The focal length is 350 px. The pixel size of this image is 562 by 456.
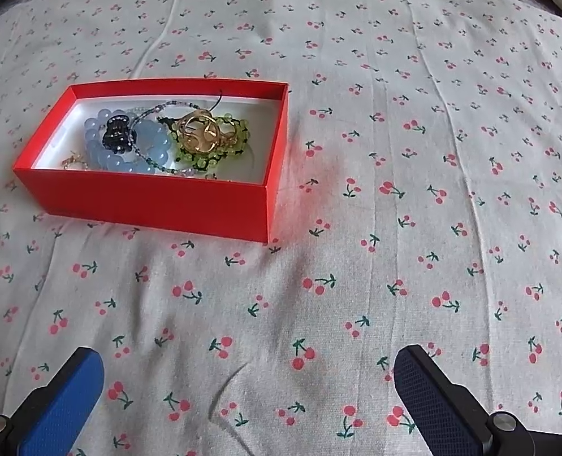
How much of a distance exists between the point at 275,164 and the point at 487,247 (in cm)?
15.5

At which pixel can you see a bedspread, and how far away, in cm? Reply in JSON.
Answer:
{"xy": [445, 168], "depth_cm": 24.8}

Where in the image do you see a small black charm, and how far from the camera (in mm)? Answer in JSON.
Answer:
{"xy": [116, 134], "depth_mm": 207}

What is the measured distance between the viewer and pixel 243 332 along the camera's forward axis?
7.50 inches

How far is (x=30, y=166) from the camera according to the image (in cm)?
19.9

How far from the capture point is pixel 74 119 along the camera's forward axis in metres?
0.232

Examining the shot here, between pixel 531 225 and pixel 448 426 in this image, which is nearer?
pixel 448 426

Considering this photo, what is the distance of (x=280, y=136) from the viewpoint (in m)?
0.206

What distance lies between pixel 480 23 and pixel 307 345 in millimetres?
454

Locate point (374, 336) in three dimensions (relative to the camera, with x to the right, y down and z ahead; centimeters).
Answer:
(5.3, 6.1, 18.6)

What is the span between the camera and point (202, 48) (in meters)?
0.313

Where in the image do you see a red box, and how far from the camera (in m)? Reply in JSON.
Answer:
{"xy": [158, 200], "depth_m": 0.195}

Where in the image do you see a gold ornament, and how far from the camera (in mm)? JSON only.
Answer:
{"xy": [199, 131], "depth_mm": 215}

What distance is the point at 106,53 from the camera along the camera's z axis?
1.084ft

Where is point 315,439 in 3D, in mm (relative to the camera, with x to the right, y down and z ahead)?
(19, 105, 151)

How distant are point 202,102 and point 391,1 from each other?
1.015ft

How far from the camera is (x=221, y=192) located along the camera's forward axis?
0.591ft

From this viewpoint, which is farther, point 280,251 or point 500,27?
point 500,27

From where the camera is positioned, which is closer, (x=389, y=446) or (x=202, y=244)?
(x=389, y=446)

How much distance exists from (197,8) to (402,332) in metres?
0.413

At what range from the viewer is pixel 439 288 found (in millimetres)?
197
